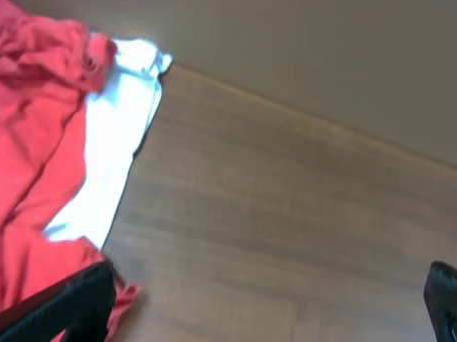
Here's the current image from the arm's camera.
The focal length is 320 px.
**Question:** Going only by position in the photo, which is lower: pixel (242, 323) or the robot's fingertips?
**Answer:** In the photo, pixel (242, 323) appears lower than the robot's fingertips.

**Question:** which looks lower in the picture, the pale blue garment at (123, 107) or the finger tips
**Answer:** In the picture, the finger tips appear lower than the pale blue garment at (123, 107).

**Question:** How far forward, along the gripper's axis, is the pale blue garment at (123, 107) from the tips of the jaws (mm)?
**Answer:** 312 mm more.

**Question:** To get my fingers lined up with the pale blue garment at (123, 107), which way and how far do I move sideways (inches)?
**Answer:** 7.2 in left.

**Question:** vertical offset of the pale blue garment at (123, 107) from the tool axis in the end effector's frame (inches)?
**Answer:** Shift 1.5 in down.

